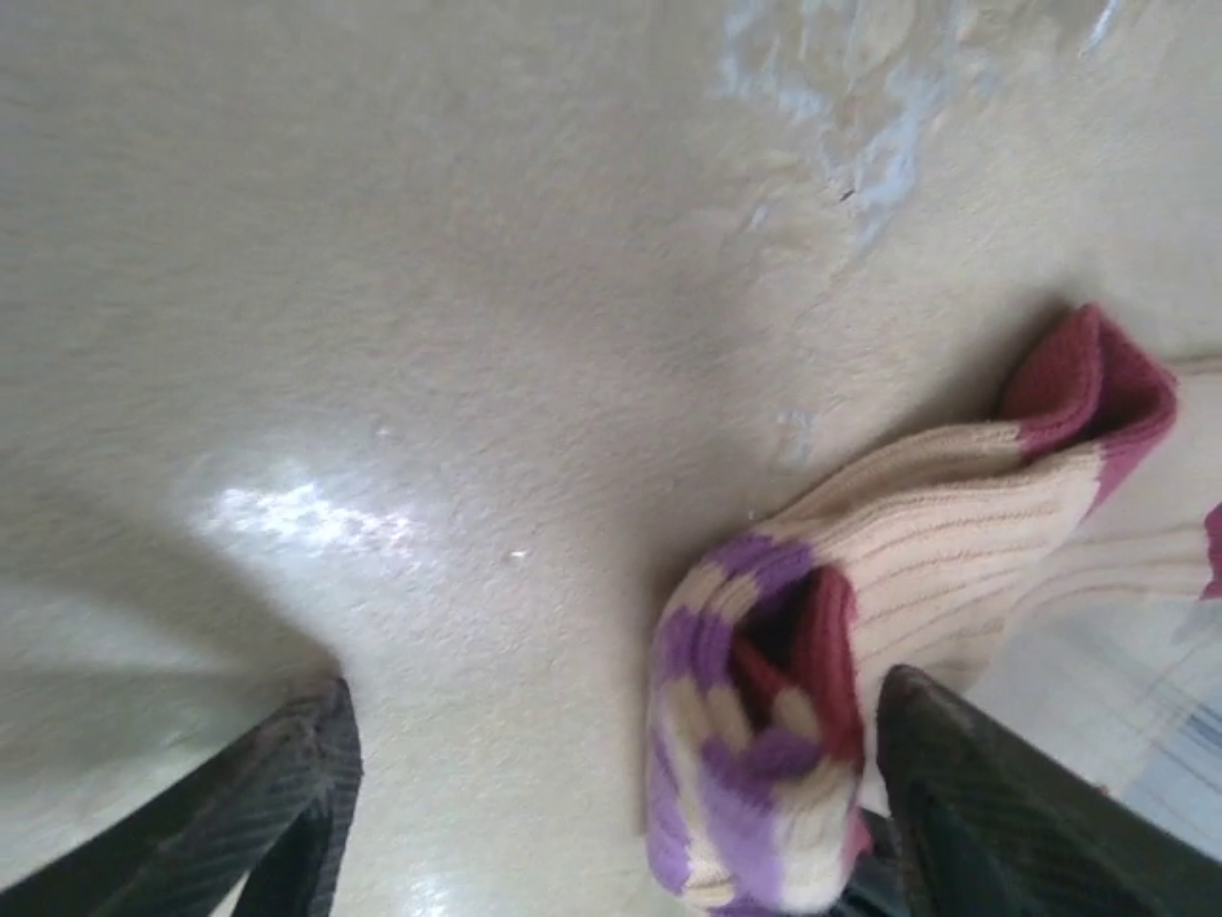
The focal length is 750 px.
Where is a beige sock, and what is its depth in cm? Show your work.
Location: (934, 554)
Endpoints: (660, 881), (1042, 340)
Span in pixels = sqrt((1042 - 660)^2 + (881 - 340)^2) = 662 px
Real span ≈ 13.1 cm
Depth = focal length * real span / span in pixels = 750 * 13.1 / 662 = 14.8 cm
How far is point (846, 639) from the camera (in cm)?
11.2
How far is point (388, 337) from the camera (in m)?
0.077
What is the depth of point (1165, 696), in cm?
41.3
